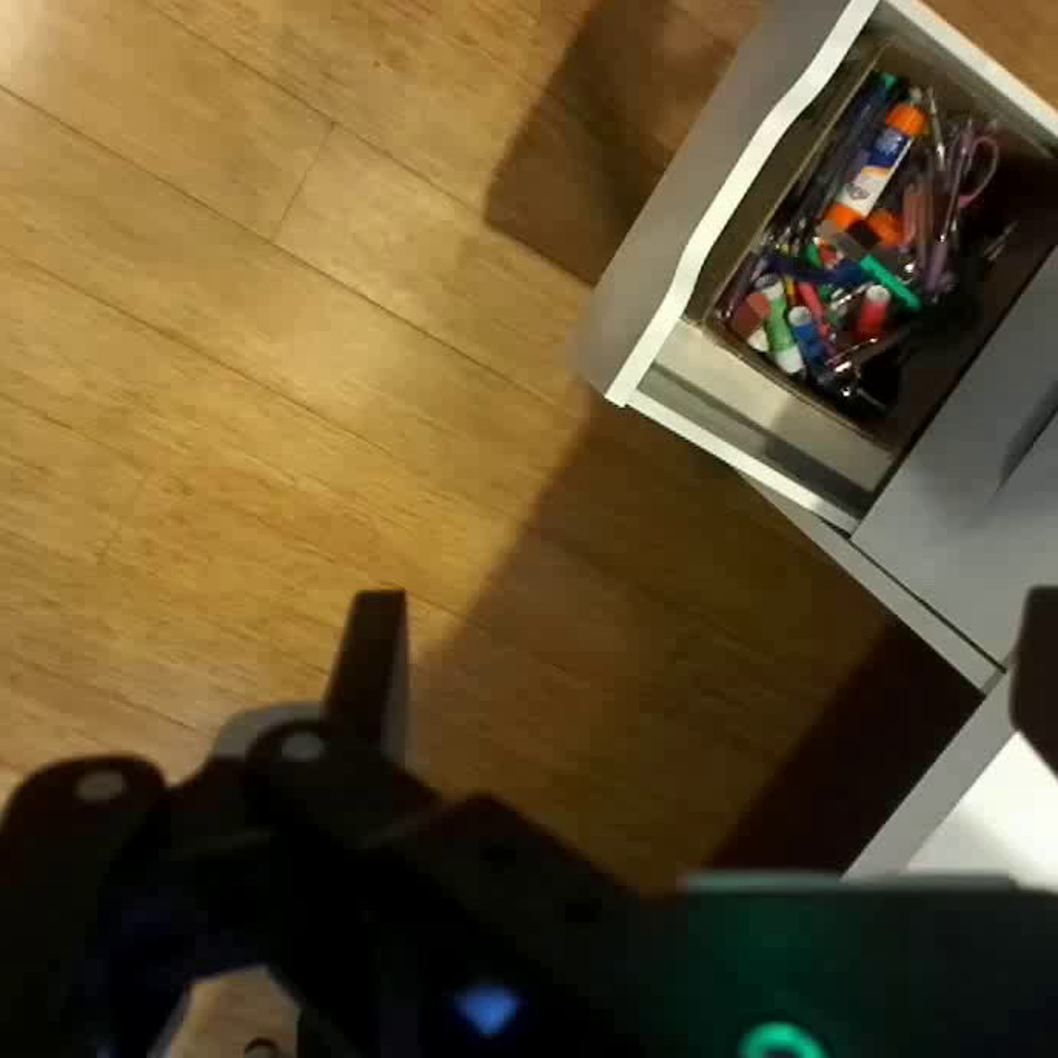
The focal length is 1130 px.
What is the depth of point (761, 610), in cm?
141.4
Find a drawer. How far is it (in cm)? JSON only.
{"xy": [775, 431], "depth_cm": 89.6}
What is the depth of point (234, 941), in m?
0.12
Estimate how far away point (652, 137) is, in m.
1.19
